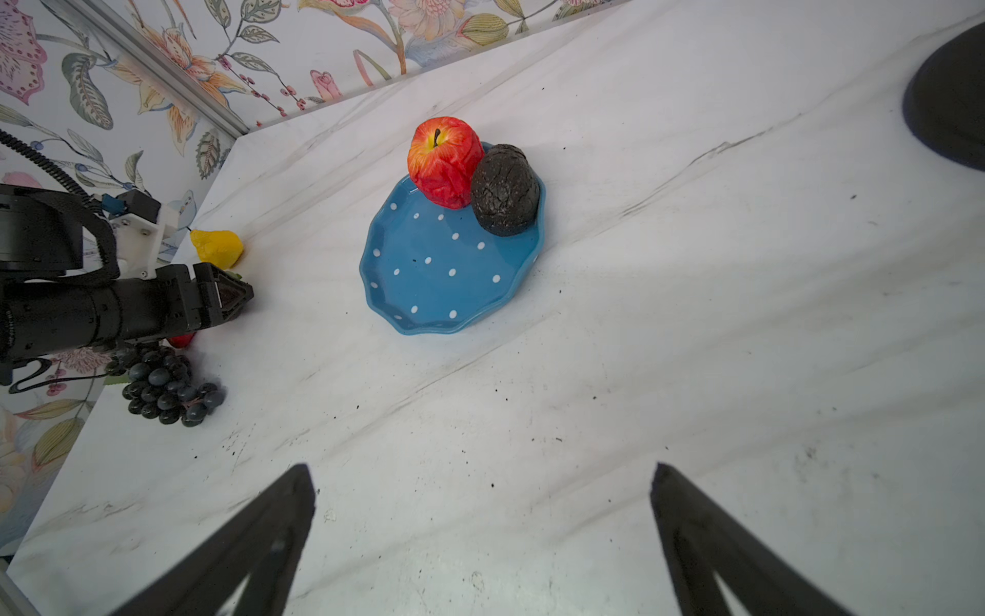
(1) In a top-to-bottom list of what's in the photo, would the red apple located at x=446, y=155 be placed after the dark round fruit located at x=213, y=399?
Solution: No
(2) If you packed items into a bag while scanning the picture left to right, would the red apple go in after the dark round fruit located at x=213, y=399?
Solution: Yes
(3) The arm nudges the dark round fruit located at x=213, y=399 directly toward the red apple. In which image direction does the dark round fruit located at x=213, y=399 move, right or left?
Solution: Right
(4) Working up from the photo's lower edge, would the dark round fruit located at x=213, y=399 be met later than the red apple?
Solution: No
